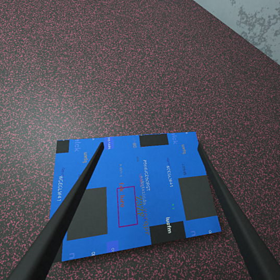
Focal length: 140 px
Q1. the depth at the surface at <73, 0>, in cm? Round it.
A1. 39 cm

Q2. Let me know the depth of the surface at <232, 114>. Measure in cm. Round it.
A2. 30 cm

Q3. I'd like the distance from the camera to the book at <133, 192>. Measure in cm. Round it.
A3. 21 cm

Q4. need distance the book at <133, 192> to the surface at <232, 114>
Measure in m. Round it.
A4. 0.27 m

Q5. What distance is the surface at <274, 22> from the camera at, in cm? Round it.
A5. 35 cm

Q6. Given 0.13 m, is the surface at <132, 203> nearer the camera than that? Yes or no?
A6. No

